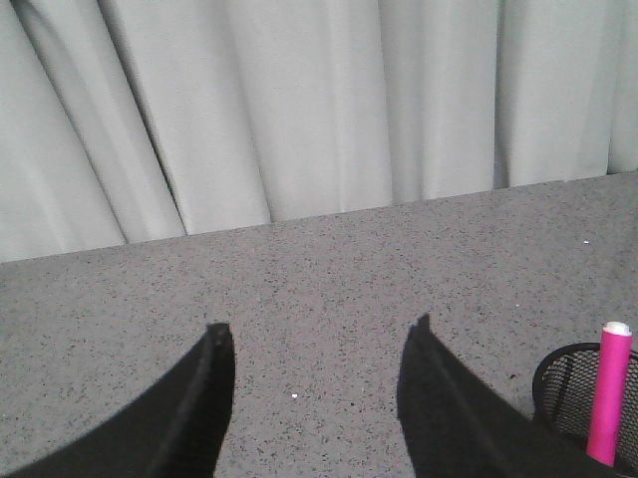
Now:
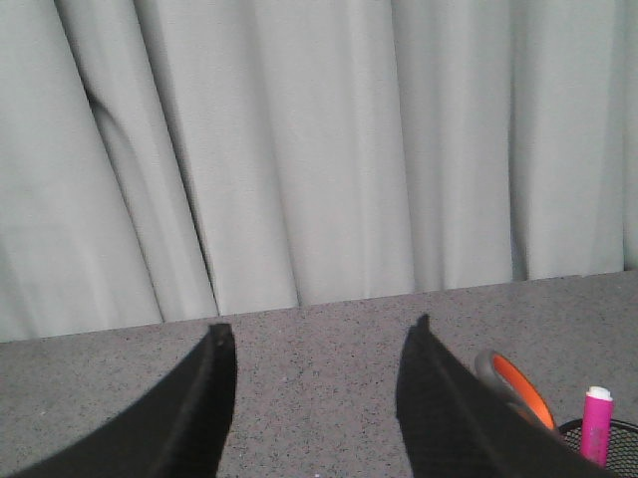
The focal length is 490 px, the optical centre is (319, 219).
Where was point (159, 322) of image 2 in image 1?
[121, 243]
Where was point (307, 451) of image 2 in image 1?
[284, 371]
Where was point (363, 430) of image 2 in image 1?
[340, 348]
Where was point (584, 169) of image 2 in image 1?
[577, 66]
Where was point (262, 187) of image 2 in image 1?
[224, 93]
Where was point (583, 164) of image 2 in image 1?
[577, 60]
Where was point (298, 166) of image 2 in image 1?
[264, 68]
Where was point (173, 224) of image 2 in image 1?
[126, 137]
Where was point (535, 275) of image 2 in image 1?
[517, 180]
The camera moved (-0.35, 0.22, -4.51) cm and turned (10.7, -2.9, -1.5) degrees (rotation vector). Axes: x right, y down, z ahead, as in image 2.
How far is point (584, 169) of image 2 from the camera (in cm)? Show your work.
In image 1: (577, 66)
Lens distortion: small
Without the rotation = (577, 66) rotated by (-10.7, 2.9, 1.5) degrees = (602, 166)
Parallax in x = 602 - 584 = 18 px
Pixels from centre = 602 - 319 = 283 px
Depth = (focal length × move right - pixels from centre × move ahead) / parallax = (490 × (-0.35) - 283 × (-4.51)) / 18 = (-171.5 - (-1276.33)) / 18 = 1104.83 / 18 = 61.4 cm
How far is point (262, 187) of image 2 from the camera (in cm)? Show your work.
In image 1: (224, 93)
Lens distortion: small
Without the rotation = (224, 93) rotated by (-10.7, 2.9, 1.5) degrees = (254, 186)
Parallax in x = 254 - 262 = -8 px, too small to triangulate
Depth by eye ≈ 58.9 cm
